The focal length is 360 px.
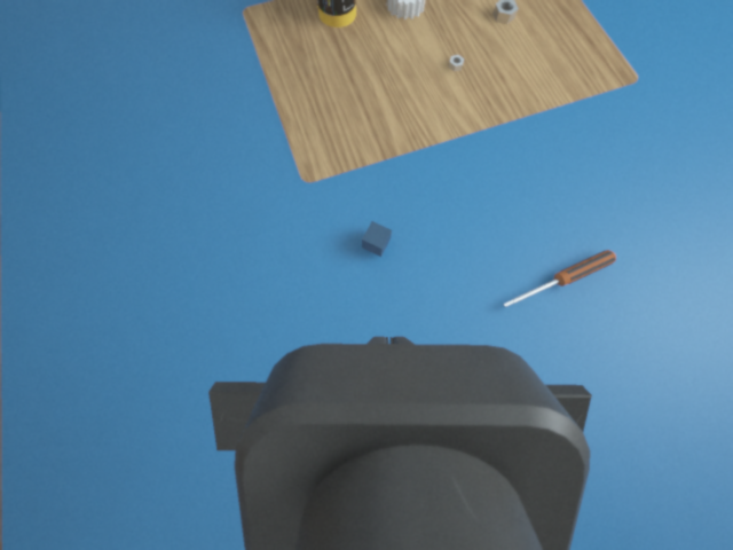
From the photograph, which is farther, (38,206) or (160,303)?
(38,206)

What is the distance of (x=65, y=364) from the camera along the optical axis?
342 millimetres

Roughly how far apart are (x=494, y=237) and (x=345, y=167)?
181mm

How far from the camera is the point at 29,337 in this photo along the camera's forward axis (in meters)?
0.35

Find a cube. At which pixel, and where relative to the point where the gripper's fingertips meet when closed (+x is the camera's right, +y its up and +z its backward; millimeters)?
(376, 238), offset (0, 64, -204)

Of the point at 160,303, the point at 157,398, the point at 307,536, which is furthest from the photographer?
the point at 160,303

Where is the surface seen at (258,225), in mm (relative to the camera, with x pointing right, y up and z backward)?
(-116, 53, -387)

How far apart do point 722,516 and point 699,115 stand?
43.0 centimetres

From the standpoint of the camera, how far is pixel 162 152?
1.359ft

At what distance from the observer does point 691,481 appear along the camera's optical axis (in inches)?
12.42

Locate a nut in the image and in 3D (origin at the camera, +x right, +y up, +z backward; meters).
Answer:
(456, 63), at (0.111, 0.261, -0.446)

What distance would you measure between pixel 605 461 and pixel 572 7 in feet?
1.82

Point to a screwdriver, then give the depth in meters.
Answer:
(573, 273), 0.358 meters

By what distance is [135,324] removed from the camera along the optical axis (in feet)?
1.16

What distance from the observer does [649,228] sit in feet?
1.28

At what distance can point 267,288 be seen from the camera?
0.37 m

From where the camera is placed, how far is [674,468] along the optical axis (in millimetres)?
319

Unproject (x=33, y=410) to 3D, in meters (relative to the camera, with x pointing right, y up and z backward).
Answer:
(-0.303, -0.124, -0.329)

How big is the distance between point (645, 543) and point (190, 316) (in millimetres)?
448

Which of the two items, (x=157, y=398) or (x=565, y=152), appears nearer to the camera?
(x=157, y=398)
